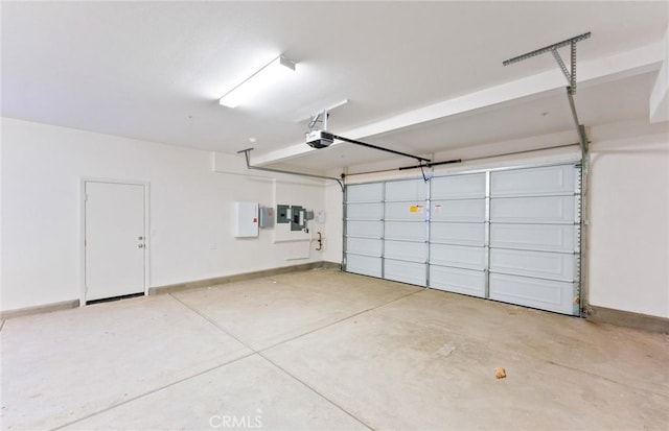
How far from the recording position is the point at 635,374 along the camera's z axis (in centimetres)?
266

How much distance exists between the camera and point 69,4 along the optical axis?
6.06 feet

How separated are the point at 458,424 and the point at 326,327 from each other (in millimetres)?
1971

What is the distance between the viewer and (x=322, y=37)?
7.10 ft

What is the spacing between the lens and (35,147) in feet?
13.7

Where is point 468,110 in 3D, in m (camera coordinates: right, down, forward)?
(1.49, -1.17, 3.17)

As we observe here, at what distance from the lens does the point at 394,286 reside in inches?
240

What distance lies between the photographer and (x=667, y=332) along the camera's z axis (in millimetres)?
3621

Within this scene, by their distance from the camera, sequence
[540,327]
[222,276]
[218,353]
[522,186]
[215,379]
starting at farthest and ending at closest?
[222,276], [522,186], [540,327], [218,353], [215,379]

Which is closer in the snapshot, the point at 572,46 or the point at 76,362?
the point at 572,46

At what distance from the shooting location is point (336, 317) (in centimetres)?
407

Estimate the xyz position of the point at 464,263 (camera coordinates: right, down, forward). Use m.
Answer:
(2.52, 0.93, 5.52)

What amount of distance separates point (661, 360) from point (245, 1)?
195 inches

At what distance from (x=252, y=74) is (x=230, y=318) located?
3139 millimetres

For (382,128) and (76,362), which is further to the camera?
(382,128)

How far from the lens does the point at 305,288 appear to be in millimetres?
5738

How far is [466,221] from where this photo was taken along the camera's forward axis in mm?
5508

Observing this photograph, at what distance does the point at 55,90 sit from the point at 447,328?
535cm

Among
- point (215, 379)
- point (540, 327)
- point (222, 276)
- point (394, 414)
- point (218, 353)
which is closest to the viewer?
point (394, 414)

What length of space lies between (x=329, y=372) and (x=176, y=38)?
121 inches

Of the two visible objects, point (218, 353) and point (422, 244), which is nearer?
point (218, 353)

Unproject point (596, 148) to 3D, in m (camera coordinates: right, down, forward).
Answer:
(3.84, -0.98, 4.18)

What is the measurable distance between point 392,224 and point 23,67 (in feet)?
20.0
